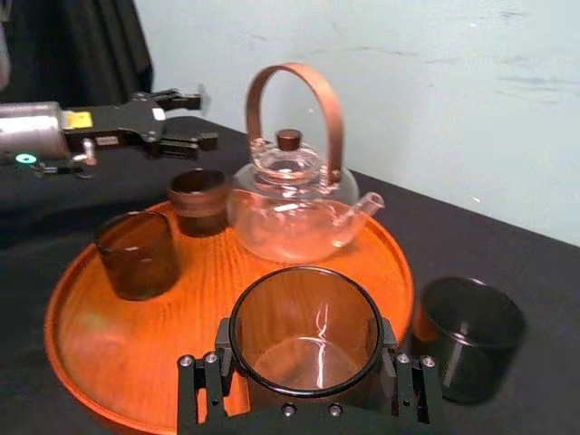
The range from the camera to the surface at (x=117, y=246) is 0.345 meters.
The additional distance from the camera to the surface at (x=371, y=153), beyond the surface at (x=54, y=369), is 0.298 meters.
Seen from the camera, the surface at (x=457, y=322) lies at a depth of 0.280 meters.
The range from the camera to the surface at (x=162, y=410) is 0.238 meters.
